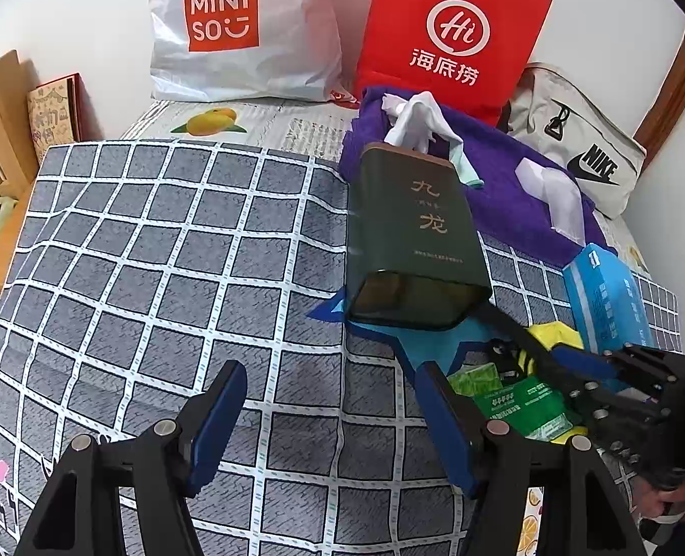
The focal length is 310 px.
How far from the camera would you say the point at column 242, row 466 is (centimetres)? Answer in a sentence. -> The point at column 242, row 466 sits 13.4 cm from the camera.
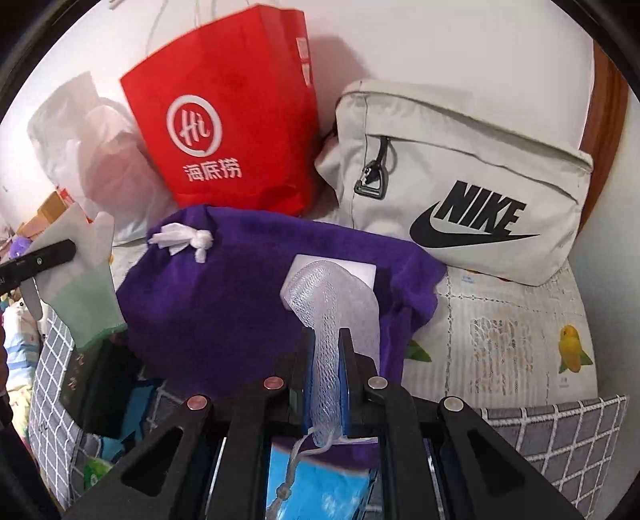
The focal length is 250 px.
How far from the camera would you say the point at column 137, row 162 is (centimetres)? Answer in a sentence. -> The point at column 137, row 162 sits 28.4 cm from the camera.
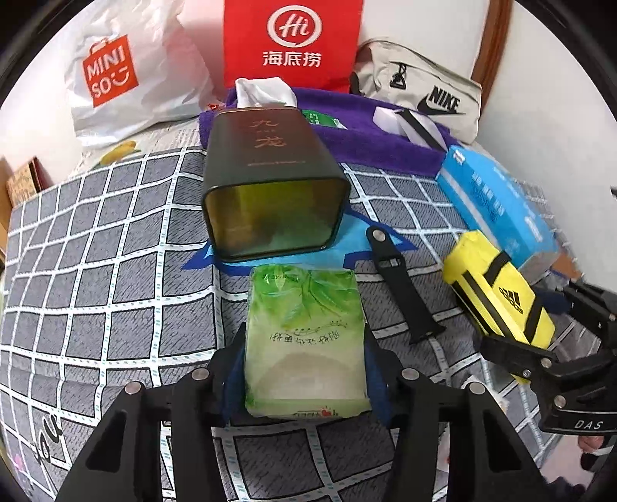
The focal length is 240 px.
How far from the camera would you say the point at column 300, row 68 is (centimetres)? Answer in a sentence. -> The point at column 300, row 68 sits 29.5 cm from the camera.
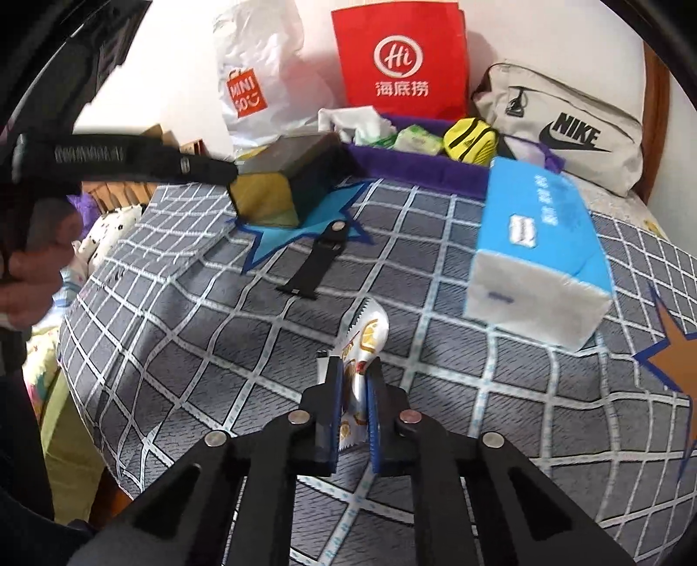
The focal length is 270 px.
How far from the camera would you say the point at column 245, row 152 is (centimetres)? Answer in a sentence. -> The point at column 245, row 152 sits 47.5 cm from the camera.
